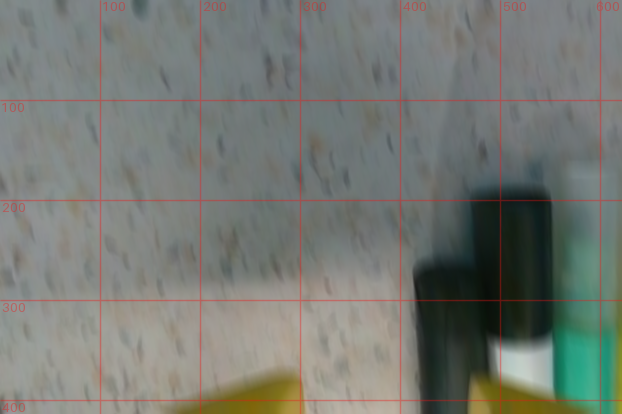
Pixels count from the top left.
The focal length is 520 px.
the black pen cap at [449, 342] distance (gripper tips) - 1 inch.
